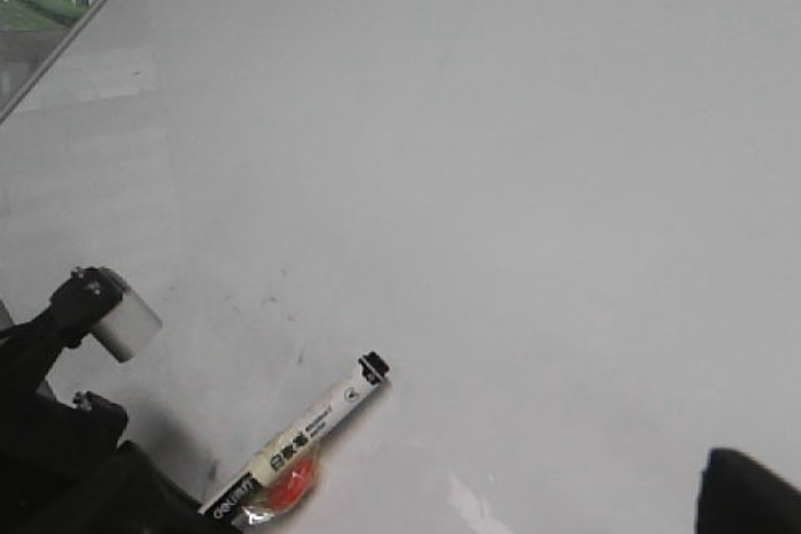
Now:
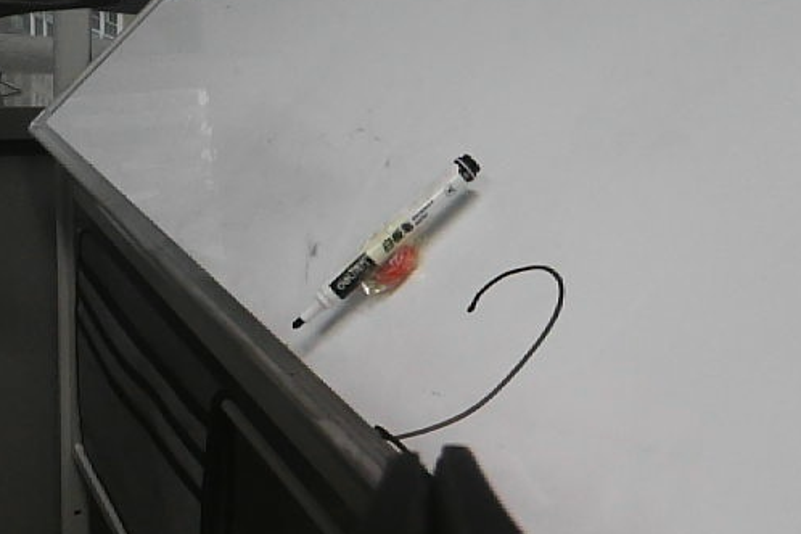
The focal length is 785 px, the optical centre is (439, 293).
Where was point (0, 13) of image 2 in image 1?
moved
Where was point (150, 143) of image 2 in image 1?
[49, 260]
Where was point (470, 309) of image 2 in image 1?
out of view
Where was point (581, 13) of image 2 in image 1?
[528, 186]
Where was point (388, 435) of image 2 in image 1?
out of view
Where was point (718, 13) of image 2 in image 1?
[693, 228]
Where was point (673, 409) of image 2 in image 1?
out of view
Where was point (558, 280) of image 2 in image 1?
out of view
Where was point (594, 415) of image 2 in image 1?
out of view
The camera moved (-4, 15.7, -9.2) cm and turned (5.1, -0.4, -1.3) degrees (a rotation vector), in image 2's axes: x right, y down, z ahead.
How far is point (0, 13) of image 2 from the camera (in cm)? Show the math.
Match in image 1: it moved, so can't triangulate
Depth by eye ≈ 32.3 cm
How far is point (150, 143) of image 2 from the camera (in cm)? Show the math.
Match in image 1: (49, 260)
Lens distortion: small
Without the rotation = (49, 260) rotated by (-5.1, 0.4, 1.3) degrees = (56, 321)
Shift in y = 321 − 143 = 178 px
Pixels from centre = 321 − 293 = 28 px
Depth = (focal length × move down − pixels from centre × move ahead) / shift = (785 × 15.7 − 28 × (-9.2)) / 178 = (12324.5 − (-257.6)) / 178 = 12582.1 / 178 = 70.7 cm
